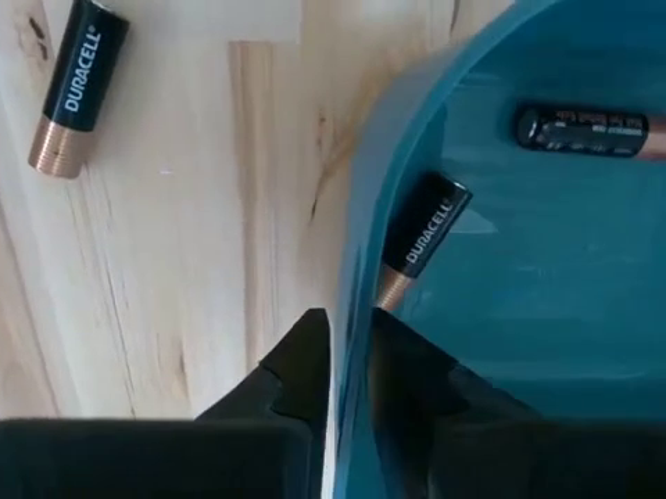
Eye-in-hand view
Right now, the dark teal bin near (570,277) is 11 centimetres from the gripper tips.
